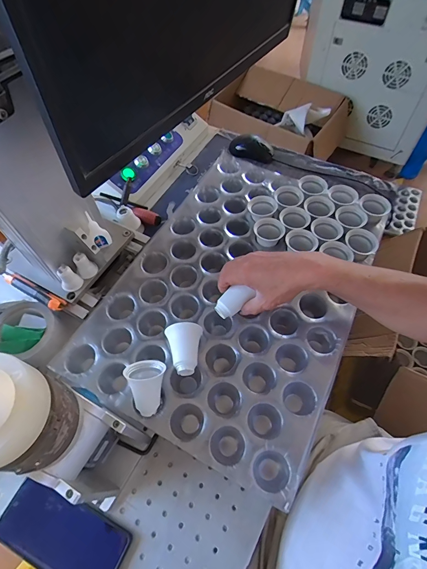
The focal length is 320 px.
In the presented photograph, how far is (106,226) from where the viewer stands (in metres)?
0.565

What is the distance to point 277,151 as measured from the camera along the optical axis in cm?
78.1

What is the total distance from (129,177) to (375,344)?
621 millimetres

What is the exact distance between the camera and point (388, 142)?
189.2 centimetres

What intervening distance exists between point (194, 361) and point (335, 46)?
181.5 centimetres

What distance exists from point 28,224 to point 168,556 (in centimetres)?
46.3

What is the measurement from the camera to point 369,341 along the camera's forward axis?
2.242 feet

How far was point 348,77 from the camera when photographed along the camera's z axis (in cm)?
169.2

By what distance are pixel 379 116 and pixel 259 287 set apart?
1867mm

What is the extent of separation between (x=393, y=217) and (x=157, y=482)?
181.2 cm

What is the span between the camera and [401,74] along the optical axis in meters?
1.637

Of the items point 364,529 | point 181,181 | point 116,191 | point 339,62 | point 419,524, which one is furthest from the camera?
point 339,62

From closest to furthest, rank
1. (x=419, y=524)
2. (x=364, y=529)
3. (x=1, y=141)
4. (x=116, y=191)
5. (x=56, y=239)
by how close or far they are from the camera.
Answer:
(x=419, y=524) → (x=364, y=529) → (x=1, y=141) → (x=56, y=239) → (x=116, y=191)

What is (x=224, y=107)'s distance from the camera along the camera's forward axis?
1621 millimetres

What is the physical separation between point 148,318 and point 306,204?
358mm

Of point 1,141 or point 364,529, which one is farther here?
point 1,141

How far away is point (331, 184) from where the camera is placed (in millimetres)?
734

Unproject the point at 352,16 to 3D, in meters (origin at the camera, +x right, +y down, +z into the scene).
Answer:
(0.631, -1.218, 1.457)

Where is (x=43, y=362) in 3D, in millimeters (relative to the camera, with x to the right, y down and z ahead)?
(-251, 115, 474)

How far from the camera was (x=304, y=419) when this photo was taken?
0.425m

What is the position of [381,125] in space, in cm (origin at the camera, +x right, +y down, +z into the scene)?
(95.6, -90.5, 182.3)

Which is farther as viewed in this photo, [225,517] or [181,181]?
[181,181]

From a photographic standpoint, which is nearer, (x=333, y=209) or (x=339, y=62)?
(x=333, y=209)
